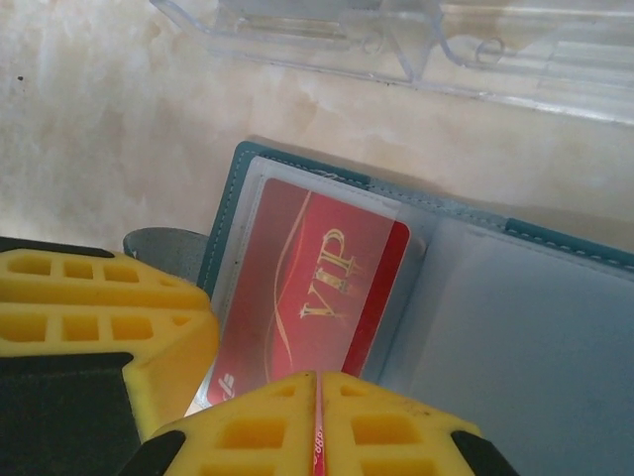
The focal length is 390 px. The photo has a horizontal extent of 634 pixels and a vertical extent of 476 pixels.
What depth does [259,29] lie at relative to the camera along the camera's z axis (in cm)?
15.2

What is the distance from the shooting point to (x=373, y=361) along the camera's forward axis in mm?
109

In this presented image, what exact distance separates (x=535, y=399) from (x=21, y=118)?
340 mm

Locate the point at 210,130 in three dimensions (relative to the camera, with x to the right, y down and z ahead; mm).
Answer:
(-45, -48, 166)

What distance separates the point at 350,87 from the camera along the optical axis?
13.0 cm

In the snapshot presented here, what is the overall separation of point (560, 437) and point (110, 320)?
11.1 centimetres

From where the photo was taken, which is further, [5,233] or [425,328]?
[5,233]

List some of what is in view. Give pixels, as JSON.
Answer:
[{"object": "clear tray", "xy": [396, 40]}]

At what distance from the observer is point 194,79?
0.17 metres

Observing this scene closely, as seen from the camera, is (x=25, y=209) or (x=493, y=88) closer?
(x=493, y=88)

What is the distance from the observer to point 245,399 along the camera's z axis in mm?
76

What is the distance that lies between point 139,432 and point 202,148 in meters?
0.11

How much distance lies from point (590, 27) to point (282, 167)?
0.09 metres

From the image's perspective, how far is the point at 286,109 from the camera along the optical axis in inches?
5.65

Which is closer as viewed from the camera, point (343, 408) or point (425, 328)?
point (343, 408)

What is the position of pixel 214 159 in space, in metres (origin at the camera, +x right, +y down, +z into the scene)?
(-0.043, -0.035, 0.164)

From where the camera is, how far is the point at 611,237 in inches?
3.55

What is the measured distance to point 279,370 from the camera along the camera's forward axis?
0.13 metres
